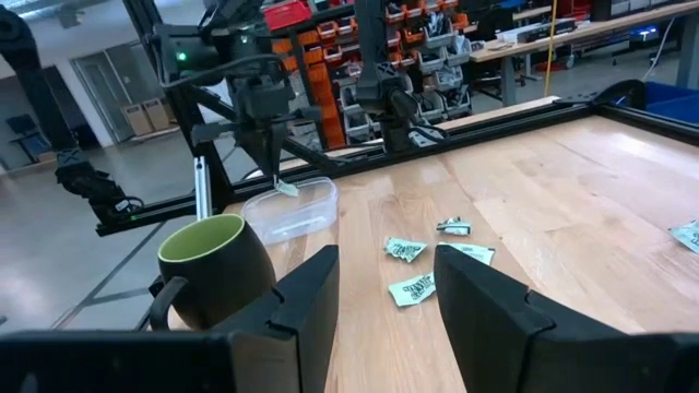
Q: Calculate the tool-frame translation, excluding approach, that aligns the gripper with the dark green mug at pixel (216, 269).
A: 13.1 centimetres left, 11.4 centimetres down
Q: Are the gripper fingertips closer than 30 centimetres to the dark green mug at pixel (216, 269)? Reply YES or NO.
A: YES
